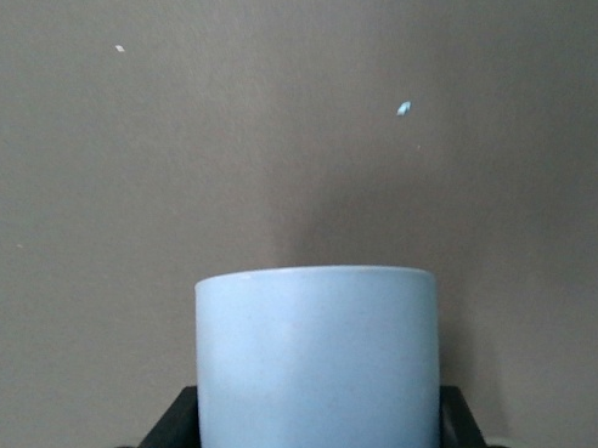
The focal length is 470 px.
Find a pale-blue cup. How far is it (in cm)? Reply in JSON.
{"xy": [319, 357], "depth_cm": 11.7}
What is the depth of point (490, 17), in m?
0.229
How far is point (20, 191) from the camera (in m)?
0.242
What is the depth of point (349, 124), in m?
0.231
